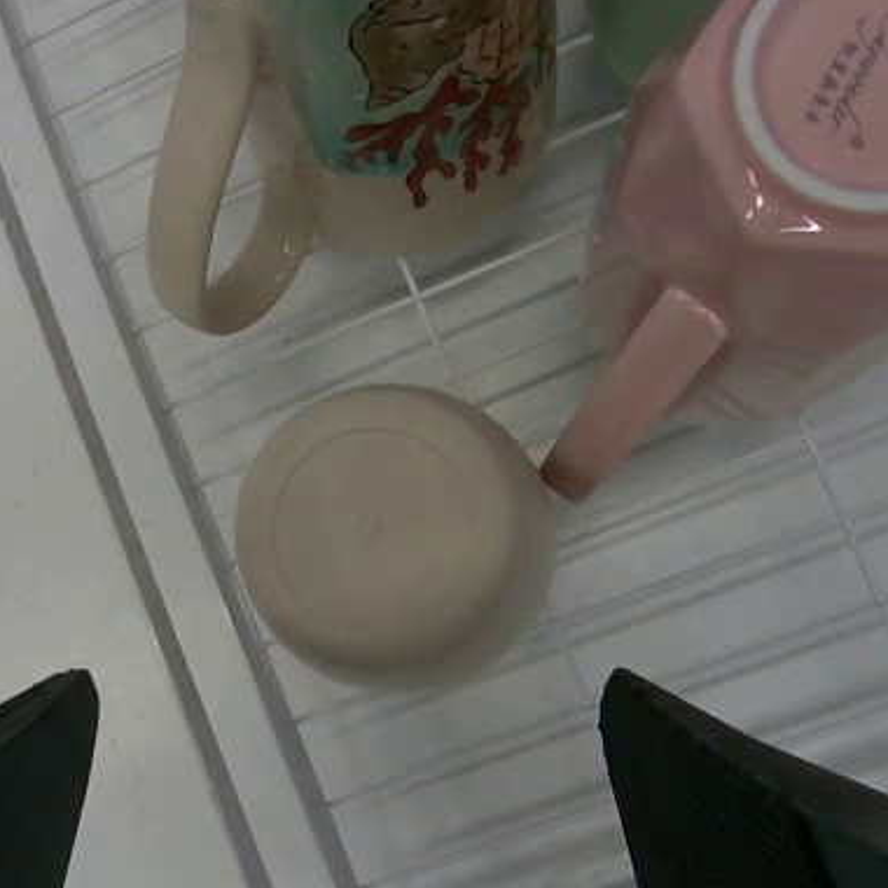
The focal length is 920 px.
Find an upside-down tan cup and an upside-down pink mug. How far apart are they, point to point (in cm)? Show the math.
Upside-down tan cup: pixel (391, 529), depth ≈ 16.7 cm
Upside-down pink mug: pixel (826, 178), depth ≈ 15.0 cm
Difference in the image plane ≈ 9.1 cm
Depth difference = 16.7 - 15.0 = 1.7 cm
Distance = √(difference in the image plane² + depth difference²) = √(9.1² + 1.7²) = 9.3 cm
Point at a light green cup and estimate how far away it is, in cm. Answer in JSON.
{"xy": [636, 29], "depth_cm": 24.2}
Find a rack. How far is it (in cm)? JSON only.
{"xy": [578, 732], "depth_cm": 30.7}
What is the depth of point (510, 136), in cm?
23.6
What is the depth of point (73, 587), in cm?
33.7
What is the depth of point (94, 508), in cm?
33.6
